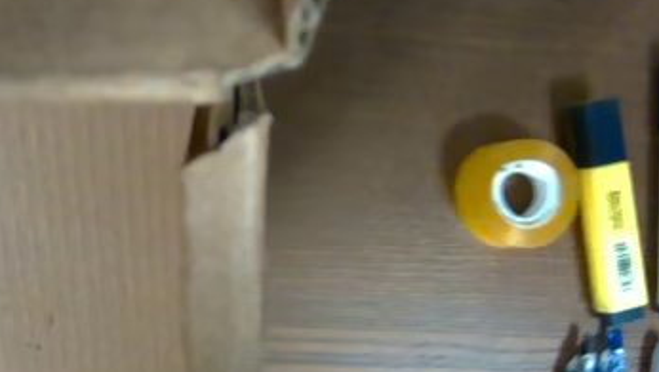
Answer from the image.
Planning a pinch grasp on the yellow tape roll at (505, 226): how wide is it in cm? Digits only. 6.0
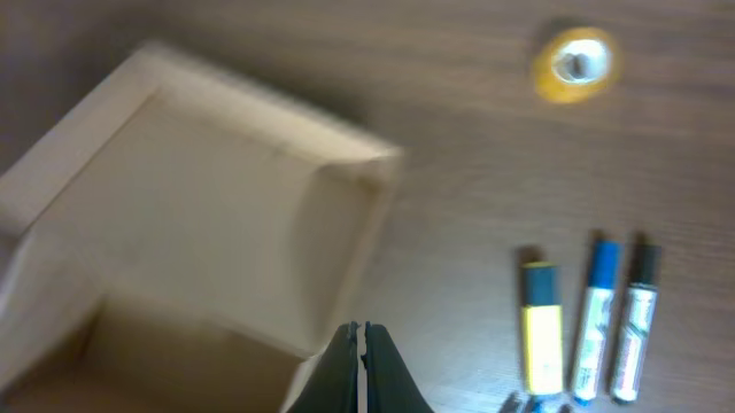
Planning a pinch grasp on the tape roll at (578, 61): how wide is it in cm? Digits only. 7.6
